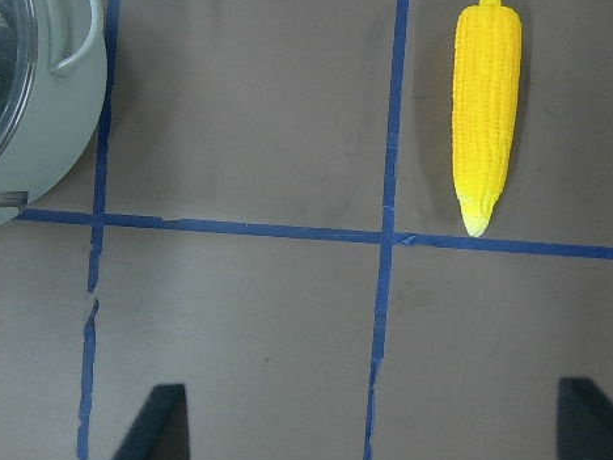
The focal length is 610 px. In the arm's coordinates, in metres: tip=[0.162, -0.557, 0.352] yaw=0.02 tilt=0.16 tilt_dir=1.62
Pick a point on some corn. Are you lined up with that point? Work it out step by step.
Corn: pixel (487, 37)
Where the gripper would land: (345, 265)
Gap right in the image ~ 0.114 m
Gap up in the image ~ 0.178 m
Image right, in the arm's axes = (cos(yaw), sin(yaw)) = (cos(0.02), sin(0.02)) = (1.000, 0.020)
Image up, in the arm's axes = (-sin(yaw), cos(yaw)) = (-0.020, 1.000)
Move = gap right * image right + gap up * image up = 0.114 * (1.000, 0.020) + 0.178 * (-0.020, 1.000) = (0.110, 0.180) m
Target = tip + move = (0.162, -0.557) + (0.110, 0.180) = (0.272, -0.377) m
Distance to move = sqrt(0.110**2 + 0.180**2) = 0.211 m
Lined up (within 0.02 m)? 0.211 >= 0.02, so no
